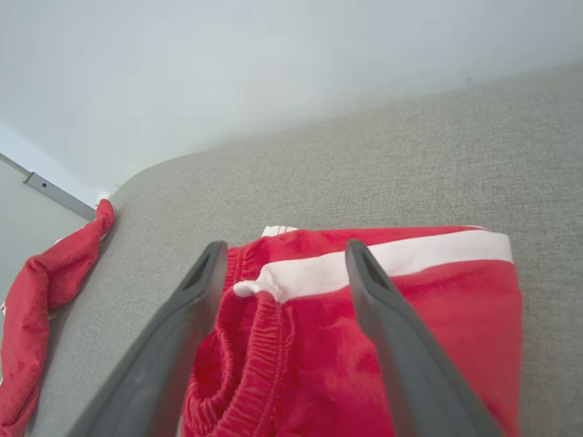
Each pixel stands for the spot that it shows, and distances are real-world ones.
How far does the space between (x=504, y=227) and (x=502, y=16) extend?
0.276m

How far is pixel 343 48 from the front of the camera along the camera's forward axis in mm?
348

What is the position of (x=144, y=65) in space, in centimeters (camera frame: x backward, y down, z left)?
(-43.5, -22.5, 21.7)

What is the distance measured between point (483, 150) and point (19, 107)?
0.807 m

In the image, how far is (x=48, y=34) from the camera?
16.96 inches

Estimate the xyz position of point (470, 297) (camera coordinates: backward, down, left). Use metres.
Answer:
(-0.117, 0.031, -0.071)

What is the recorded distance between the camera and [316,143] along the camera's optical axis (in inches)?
9.56

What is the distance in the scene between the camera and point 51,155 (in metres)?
0.713

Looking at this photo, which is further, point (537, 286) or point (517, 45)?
point (517, 45)

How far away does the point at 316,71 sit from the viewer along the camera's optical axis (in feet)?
1.242

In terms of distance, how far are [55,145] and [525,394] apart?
870mm

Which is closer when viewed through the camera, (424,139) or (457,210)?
(457,210)

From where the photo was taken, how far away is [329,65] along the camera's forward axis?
14.49 inches

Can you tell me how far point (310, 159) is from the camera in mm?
234

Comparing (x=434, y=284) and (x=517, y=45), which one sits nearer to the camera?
(x=434, y=284)

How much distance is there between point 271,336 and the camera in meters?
0.135

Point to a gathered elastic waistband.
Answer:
(248, 363)

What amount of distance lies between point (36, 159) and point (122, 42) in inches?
21.09
